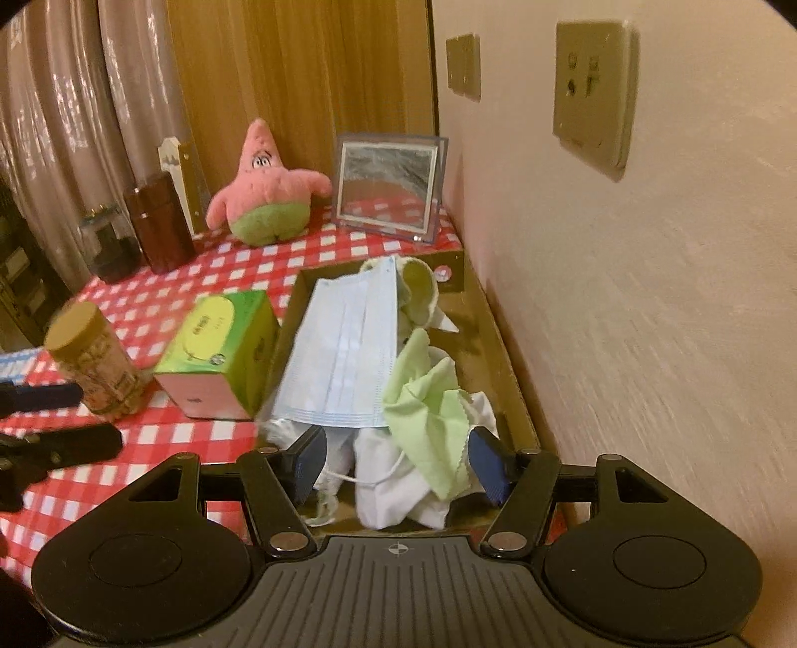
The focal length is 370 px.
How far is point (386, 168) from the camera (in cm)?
58.0
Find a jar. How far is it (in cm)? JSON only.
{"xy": [153, 206], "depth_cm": 57.2}
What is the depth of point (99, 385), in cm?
35.3
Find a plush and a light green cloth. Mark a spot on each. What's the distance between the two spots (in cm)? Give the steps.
Plush: at (264, 206), depth ≈ 60.2 cm
Light green cloth: at (422, 397), depth ≈ 27.5 cm
Difference in the image plane ≈ 38.2 cm
Depth difference = 60.2 - 27.5 = 32.7 cm
Straight-line distance = √(difference in the image plane² + depth difference²) = √(38.2² + 32.7²) = 50.3 cm
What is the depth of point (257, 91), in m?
0.576
